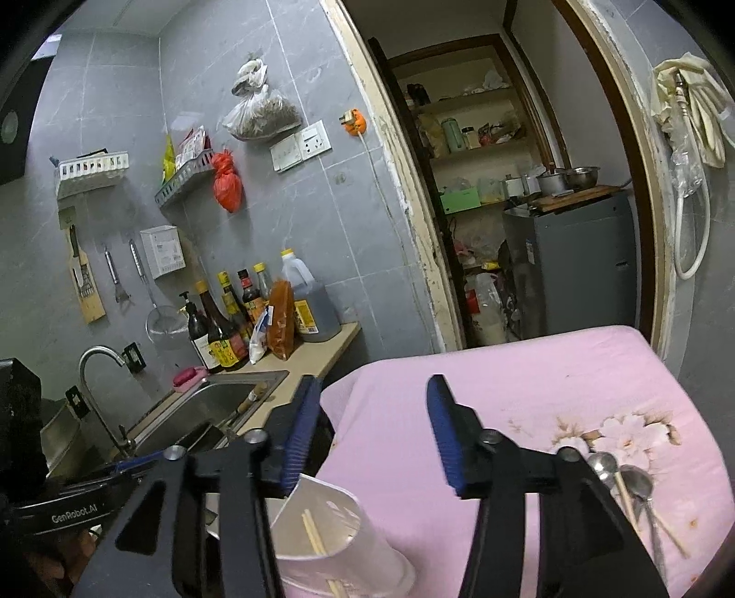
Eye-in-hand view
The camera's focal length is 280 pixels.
The nearer to the camera, of the point at (569, 217) and the cloth at (528, 368), is the cloth at (528, 368).
The estimated distance from the point at (569, 217) to the cloth at (528, 368) is 78.6 centimetres.
The distance between the lens and the white holder at (349, 543) is 11.4 centimetres.
The distance from the camera to the point at (299, 462) comes out to 7.8 centimetres.
The point at (285, 83) lies at roughly 56.6 centimetres from the camera.
